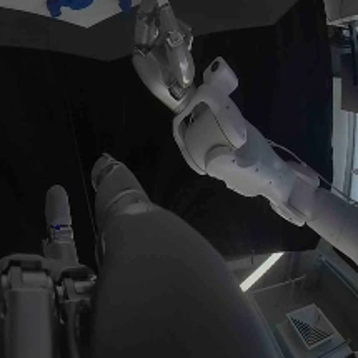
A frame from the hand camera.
1. What depth does the camera see the spot at pixel (32, 42) at? A rough figure will do.
37 centimetres
2. Estimate the distance between the camera and the spot at pixel (263, 305). A rough figure will do.
262 centimetres
3. Along the viewing direction, how far away is the spot at pixel (42, 15)? A rough figure will do.
30 centimetres
4. For this image, determine the depth of the spot at pixel (70, 32). A rough figure will do.
42 centimetres
5. Estimate the distance between the camera and the spot at pixel (229, 4). A rough figure will do.
50 centimetres
6. Quick one: depth of the spot at pixel (6, 32)? A rough figure will do.
28 centimetres
7. Please tell me the depth of the spot at pixel (260, 223) as seen from the camera. A rough figure will do.
147 centimetres
8. Let me check the distance from the spot at pixel (42, 15) to the spot at pixel (70, 32). A rough figure will do.
13 centimetres
